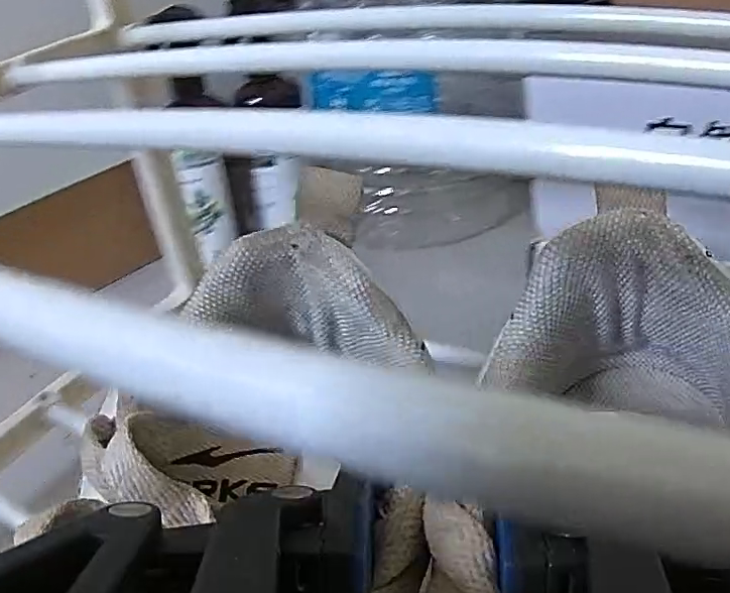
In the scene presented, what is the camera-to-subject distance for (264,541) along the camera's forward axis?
0.270 ft

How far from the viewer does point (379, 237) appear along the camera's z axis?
0.557 m

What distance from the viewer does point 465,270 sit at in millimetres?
503

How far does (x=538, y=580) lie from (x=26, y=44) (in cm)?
47.8

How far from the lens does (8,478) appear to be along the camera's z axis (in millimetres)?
357

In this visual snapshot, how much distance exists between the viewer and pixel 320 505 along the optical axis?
10.1 centimetres

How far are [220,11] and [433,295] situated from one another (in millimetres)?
275

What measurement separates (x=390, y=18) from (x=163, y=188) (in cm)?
17.2

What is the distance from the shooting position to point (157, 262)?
585mm

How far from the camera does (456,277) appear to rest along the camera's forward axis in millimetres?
497

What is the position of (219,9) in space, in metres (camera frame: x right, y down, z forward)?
(-0.116, -0.219, 0.544)

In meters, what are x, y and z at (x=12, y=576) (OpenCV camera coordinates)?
(-0.040, 0.031, 0.073)

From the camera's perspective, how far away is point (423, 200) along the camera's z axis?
0.553 m

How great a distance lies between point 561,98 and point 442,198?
0.285 meters

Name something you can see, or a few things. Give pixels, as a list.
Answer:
- white sneakers (626, 317)
